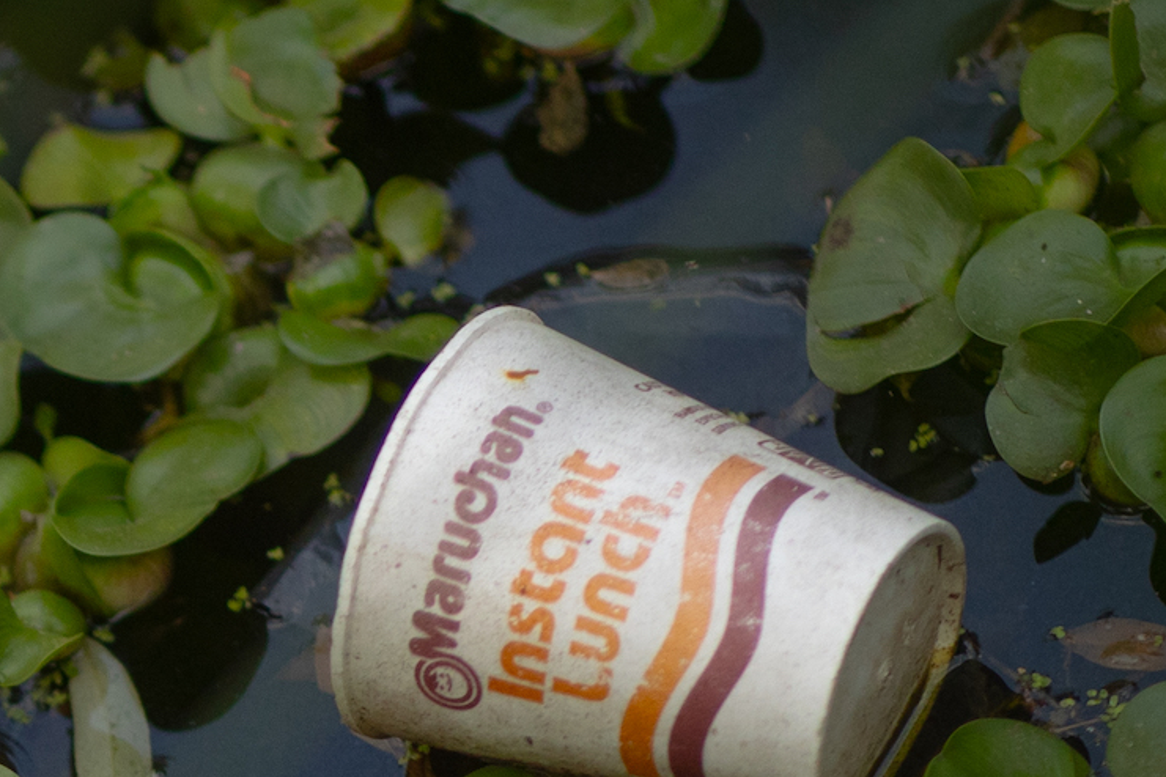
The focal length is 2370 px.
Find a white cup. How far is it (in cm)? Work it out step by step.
Location: (634, 585)
Endpoints: (362, 499), (927, 680)
Apparent size = sqrt((927 - 362)^2 + (680 - 499)^2) = 593 px
Real size ≈ 9.8 cm
Distance from the camera = focal length * real size / apparent size = 2370 * 9.8 / 593 = 39.2 cm
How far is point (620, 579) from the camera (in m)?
0.388
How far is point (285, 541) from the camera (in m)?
0.467
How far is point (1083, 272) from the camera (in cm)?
42.1
